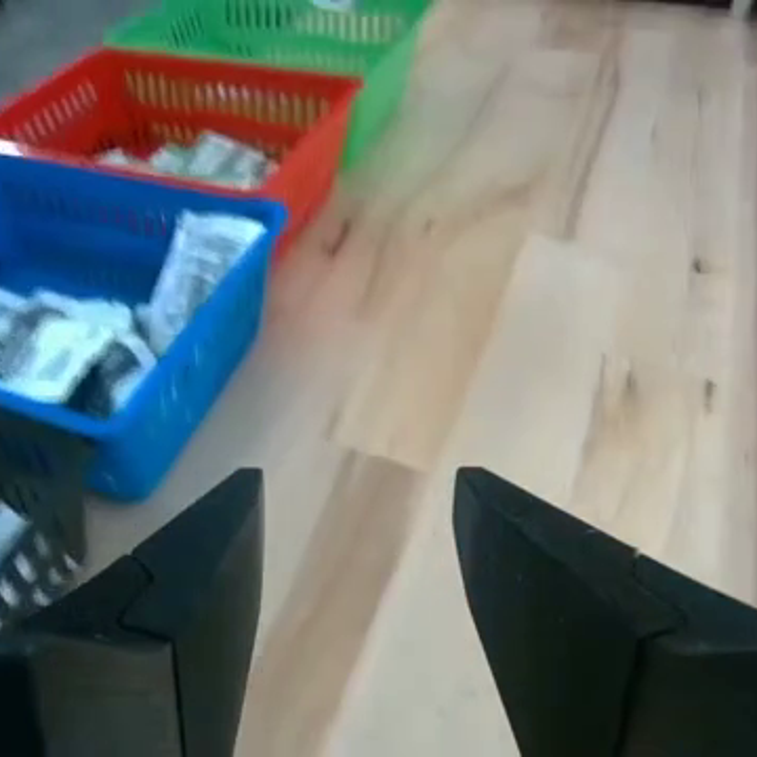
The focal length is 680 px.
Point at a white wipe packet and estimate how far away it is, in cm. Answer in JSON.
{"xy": [215, 238], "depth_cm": 24.9}
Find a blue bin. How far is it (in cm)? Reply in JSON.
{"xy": [24, 223], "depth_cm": 30.0}
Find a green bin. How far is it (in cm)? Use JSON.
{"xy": [270, 32], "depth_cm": 42.8}
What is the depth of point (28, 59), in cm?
276.2
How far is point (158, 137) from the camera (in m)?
0.38
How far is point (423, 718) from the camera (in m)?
0.18
